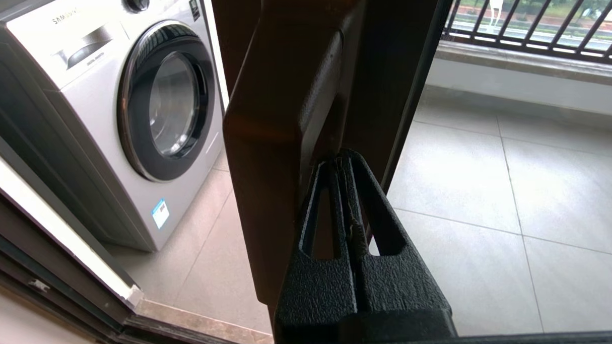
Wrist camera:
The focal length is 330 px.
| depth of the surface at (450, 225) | 1284 mm. |
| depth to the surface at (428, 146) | 1568 mm. |
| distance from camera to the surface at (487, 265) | 1177 mm. |
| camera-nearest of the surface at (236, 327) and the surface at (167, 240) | The surface at (236, 327). |
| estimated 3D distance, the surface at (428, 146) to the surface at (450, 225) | 442 mm. |
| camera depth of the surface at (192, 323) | 1038 mm. |
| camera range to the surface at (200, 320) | 1043 mm. |
